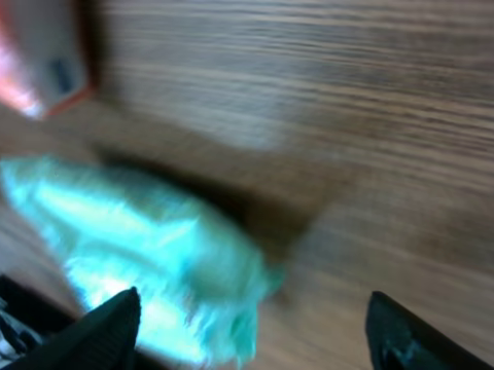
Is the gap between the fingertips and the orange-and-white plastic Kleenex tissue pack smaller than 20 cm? Yes
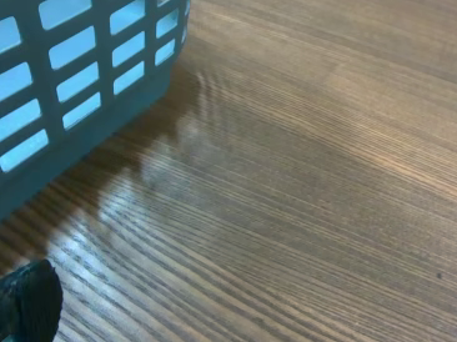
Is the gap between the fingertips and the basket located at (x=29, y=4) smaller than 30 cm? Yes
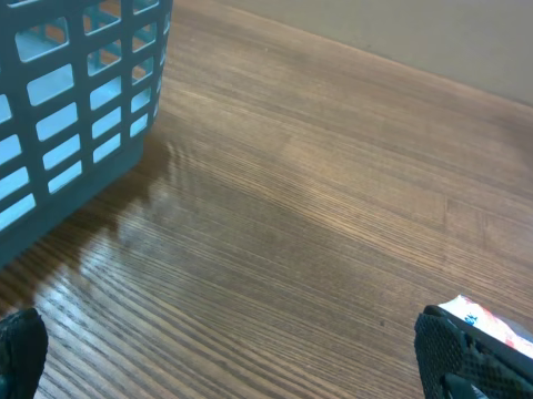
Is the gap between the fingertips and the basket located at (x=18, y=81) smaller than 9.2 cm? No
